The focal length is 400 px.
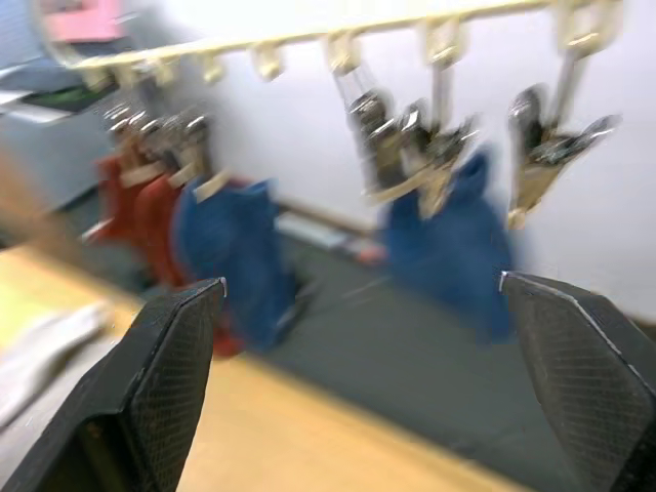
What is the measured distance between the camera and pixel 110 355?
0.07 m

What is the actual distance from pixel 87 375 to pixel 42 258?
53.6 cm

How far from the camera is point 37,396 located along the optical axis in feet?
1.14

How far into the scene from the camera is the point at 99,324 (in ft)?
1.25

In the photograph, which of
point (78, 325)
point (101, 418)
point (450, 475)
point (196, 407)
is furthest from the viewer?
point (78, 325)

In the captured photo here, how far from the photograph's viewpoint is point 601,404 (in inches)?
2.60

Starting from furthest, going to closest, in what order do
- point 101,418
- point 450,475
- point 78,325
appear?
point 78,325 > point 450,475 > point 101,418

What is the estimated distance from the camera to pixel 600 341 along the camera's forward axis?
67 mm

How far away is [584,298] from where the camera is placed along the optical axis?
0.08 m

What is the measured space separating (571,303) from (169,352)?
7.5 cm

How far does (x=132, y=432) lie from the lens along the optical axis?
5.8 centimetres

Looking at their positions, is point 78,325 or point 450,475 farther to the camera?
point 78,325

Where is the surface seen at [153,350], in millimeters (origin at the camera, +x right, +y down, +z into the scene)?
(-29, 17, 66)

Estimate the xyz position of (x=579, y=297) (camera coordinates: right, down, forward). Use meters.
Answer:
(0.049, 0.010, 0.077)

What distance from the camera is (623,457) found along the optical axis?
0.06 meters

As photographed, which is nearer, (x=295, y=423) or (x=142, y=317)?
(x=142, y=317)

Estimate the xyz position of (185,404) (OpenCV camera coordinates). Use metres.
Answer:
(-0.027, 0.030, 0.076)

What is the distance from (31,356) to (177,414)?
401mm

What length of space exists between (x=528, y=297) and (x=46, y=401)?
1.304ft

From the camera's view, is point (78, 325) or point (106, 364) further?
point (78, 325)

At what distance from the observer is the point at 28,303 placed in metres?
0.44

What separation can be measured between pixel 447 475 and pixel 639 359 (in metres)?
0.26

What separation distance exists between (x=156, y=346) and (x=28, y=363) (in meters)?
0.40
